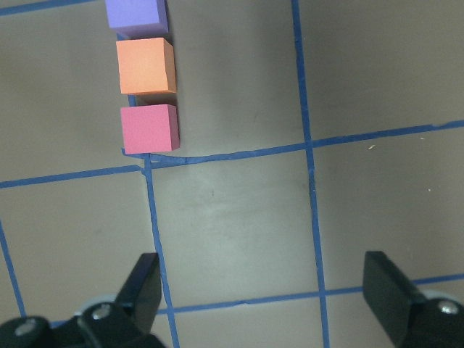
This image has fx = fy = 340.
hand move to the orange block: Left 5.0 in; up 4.2 in; forward 10.9 in
